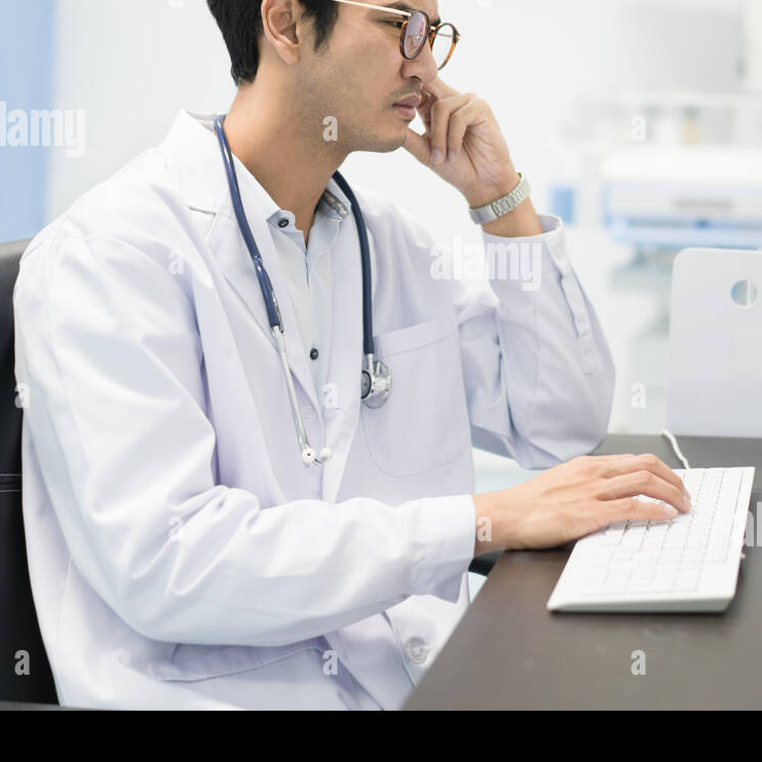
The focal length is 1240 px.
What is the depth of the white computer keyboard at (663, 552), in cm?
94.3
